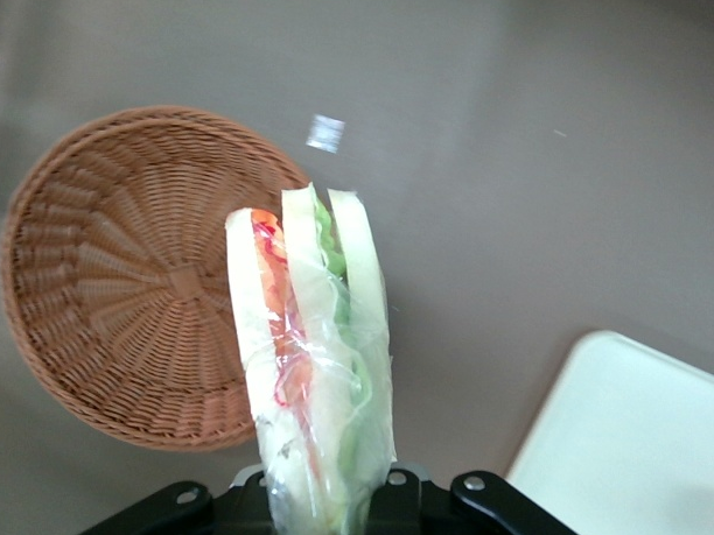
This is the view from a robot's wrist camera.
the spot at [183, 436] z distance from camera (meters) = 0.40
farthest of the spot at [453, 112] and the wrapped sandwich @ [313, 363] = spot at [453, 112]
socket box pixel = No socket box visible.
